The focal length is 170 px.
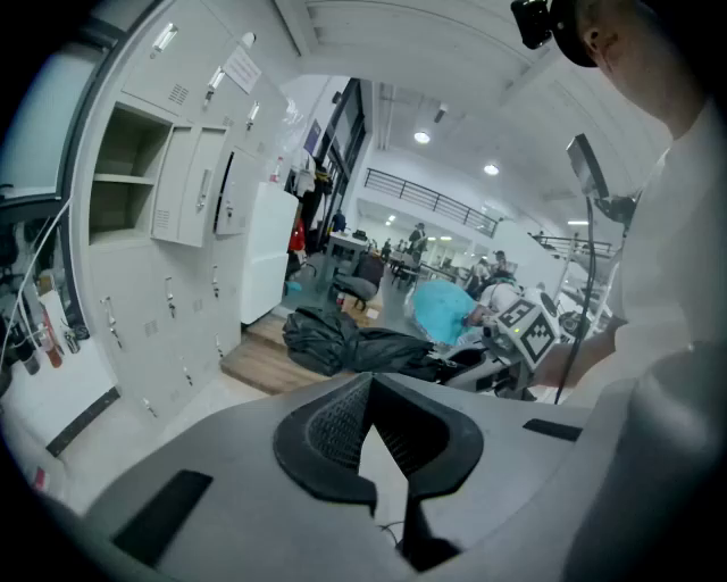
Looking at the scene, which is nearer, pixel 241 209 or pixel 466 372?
pixel 466 372

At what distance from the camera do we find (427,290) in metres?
1.845

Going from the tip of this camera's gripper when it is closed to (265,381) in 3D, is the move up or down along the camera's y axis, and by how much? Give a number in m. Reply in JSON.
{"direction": "down", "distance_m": 0.560}

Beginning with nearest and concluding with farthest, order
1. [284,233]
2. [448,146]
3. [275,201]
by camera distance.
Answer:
1. [275,201]
2. [284,233]
3. [448,146]

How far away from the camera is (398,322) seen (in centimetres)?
213.4

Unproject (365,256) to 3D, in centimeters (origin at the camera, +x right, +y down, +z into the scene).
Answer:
(-1.0, -37.5, 186.3)

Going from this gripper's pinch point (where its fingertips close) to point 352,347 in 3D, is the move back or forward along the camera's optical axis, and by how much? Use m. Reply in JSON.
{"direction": "forward", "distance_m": 0.103}

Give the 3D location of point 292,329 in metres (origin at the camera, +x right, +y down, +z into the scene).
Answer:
(-0.098, 0.052, 0.217)

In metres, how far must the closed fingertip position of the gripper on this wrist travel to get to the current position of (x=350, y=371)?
0.117

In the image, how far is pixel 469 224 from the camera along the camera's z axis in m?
5.180

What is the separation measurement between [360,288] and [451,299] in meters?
1.005

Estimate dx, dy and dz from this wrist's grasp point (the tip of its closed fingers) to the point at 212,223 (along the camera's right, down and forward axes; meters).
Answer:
(-0.749, -0.378, 0.527)

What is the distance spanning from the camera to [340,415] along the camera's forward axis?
7.4 cm

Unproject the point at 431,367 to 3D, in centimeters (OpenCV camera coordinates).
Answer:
(9.0, 10.7, 21.8)

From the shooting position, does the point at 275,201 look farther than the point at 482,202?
No

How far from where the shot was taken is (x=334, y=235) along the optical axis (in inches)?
72.36

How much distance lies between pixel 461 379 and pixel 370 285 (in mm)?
1422

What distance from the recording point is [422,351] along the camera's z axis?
0.220m

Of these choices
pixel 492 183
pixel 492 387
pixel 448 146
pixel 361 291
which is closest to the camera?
pixel 492 387

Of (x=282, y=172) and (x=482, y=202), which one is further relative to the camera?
(x=482, y=202)

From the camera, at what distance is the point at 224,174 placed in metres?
0.578

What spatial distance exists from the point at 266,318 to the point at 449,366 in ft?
5.117

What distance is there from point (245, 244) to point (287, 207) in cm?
45.6

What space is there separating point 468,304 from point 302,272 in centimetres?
223.0

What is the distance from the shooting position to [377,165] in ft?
15.846

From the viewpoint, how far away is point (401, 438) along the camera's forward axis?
0.075 meters

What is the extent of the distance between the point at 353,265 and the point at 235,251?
4.021 feet
